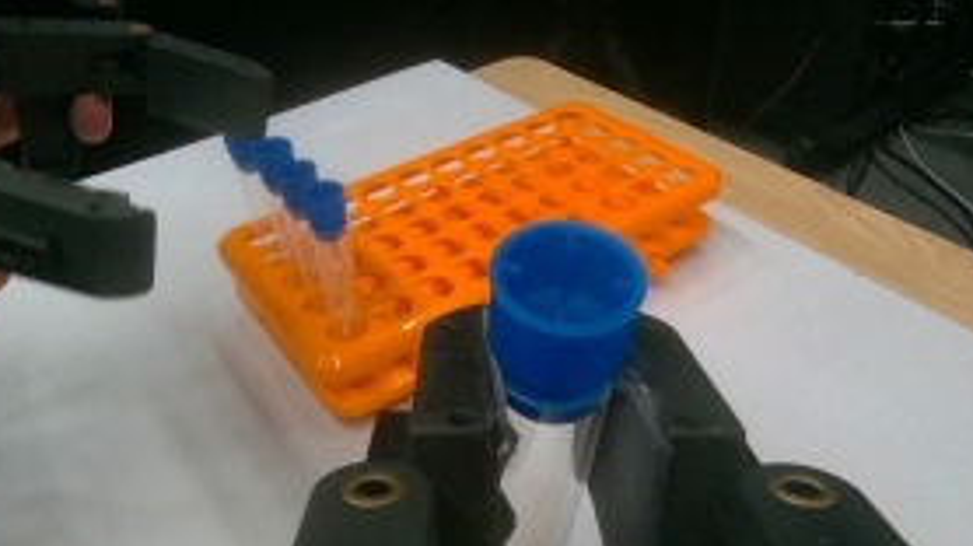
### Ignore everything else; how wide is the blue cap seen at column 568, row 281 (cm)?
1.4 centimetres

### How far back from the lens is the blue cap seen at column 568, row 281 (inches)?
2.9 inches

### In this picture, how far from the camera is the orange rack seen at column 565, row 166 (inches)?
16.6 inches

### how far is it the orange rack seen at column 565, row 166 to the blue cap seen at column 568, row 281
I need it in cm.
36.1 centimetres

